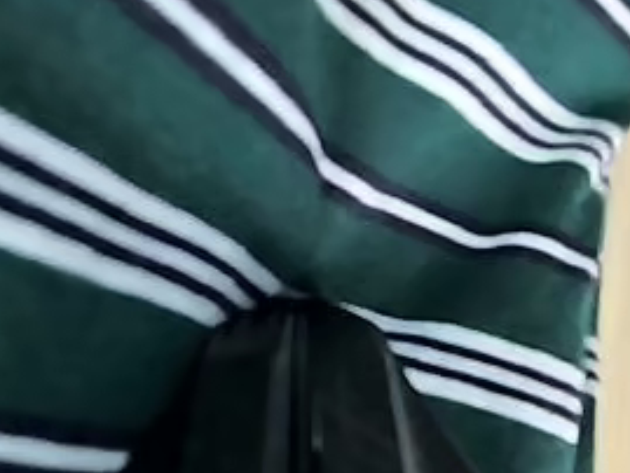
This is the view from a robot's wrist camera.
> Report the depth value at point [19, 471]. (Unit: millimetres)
Around 66 millimetres.
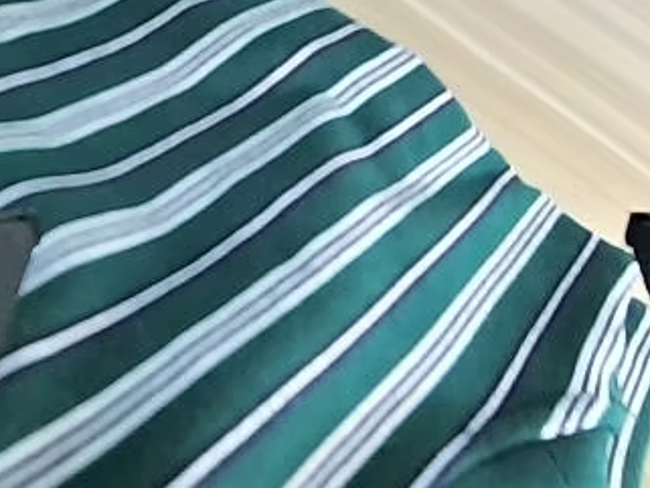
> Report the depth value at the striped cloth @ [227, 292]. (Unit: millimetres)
Around 162 millimetres.
